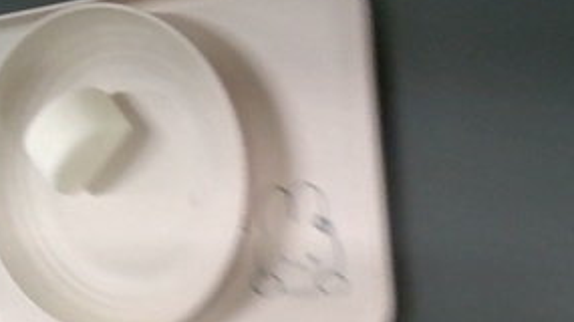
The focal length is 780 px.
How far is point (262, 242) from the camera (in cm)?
45.2
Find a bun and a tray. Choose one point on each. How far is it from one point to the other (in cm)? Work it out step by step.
Bun: at (81, 137), depth ≈ 47.0 cm
Tray: at (325, 71), depth ≈ 42.8 cm
Difference across the image ≈ 15.3 cm
Depth difference = 47.0 − 42.8 = 4.2 cm
Total distance = √(difference across the image² + depth difference²) = √(15.3² + 4.2²) = 15.9 cm
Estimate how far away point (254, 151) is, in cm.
44.9
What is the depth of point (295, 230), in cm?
44.3
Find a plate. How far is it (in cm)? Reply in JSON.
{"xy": [174, 242], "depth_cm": 47.4}
